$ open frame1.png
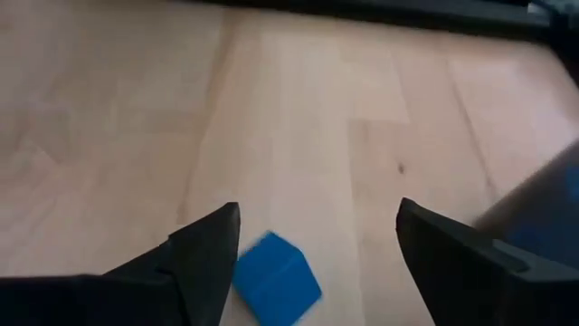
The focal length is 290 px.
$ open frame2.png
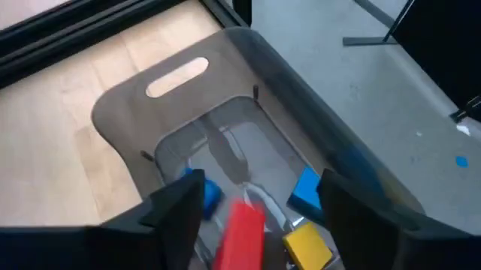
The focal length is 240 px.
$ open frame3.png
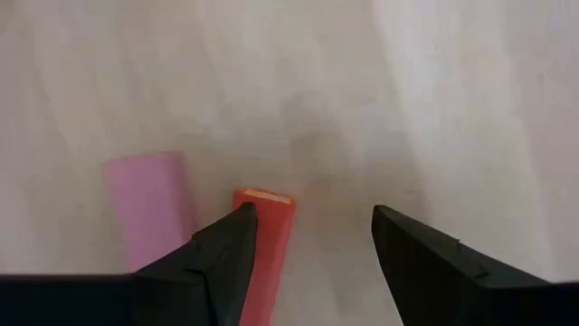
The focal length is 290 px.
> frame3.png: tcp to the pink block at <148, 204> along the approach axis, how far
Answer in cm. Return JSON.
{"answer_cm": 0.7}
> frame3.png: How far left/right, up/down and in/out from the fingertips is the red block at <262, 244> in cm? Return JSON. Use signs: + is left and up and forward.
{"left_cm": 2.1, "up_cm": -1.1, "forward_cm": -0.4}
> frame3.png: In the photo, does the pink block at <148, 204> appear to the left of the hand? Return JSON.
{"answer": true}
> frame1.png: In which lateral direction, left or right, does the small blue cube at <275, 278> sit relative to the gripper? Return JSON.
{"answer": "left"}
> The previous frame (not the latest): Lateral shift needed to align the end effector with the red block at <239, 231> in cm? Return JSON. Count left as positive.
{"left_cm": 1.2}
